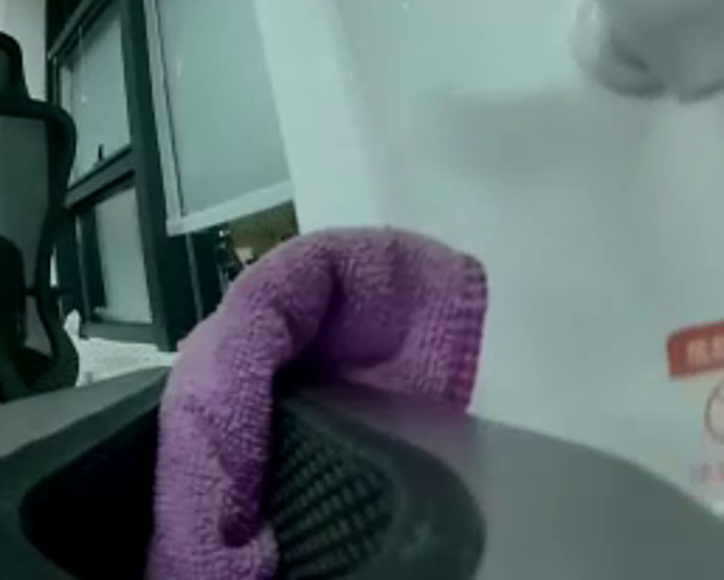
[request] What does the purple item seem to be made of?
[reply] It seems to be made of a soft, fuzzy fabric like terry cloth or microfiber.
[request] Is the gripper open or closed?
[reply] I can't tell, because no gripper fingers or jaws can be clearly made out in this view.
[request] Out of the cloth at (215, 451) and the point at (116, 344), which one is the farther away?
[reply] The point at (116, 344)
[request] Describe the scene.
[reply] A fuzzy purple item is draped over the edge of an opening in a dark grey surface, with a textured mesh or grid pattern inside the opening. Behind it are a pale wall or panel with a red and white label on the right, and dark-framed windows on the left. Part of a black office chair is visible at the left edge.
